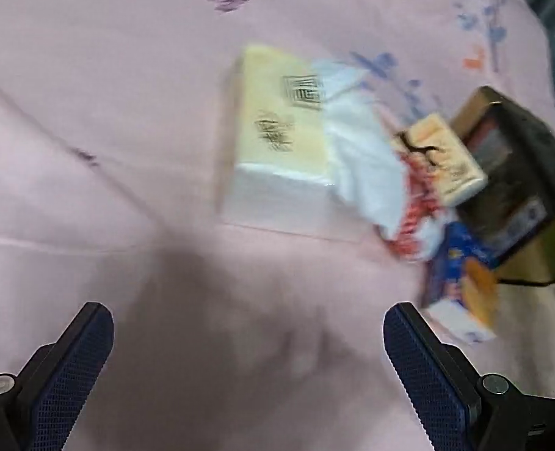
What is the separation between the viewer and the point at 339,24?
45.7 cm

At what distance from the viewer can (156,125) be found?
0.227 meters

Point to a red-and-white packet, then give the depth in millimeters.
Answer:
(417, 212), 219 millimeters

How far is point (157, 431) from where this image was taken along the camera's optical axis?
13.2cm

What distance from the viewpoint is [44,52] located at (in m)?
0.219

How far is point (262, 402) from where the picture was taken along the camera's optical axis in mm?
157

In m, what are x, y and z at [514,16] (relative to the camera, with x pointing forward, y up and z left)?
(0.563, 0.406, -0.490)

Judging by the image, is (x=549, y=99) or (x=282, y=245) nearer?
(x=282, y=245)

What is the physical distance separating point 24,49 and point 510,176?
38.6cm

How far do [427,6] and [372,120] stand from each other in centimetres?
47.8

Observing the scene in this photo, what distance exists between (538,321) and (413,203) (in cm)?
19.3

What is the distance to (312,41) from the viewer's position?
0.348m

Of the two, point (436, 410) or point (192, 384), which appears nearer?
point (436, 410)

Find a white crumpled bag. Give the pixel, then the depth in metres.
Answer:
[366,157], 0.195 metres

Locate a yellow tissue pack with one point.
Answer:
(281,139)

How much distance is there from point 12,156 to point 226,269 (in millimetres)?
132

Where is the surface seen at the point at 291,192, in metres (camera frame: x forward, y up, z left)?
(0.187, 0.016, -0.007)

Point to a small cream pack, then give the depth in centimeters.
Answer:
[442,157], 27.7 centimeters

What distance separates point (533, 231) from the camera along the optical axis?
0.739 feet

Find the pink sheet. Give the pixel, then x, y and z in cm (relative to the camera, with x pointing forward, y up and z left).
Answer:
(40, 181), at (16.6, 2.2, 12.2)

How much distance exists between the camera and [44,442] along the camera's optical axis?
5.9cm

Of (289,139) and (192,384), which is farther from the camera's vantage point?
(289,139)
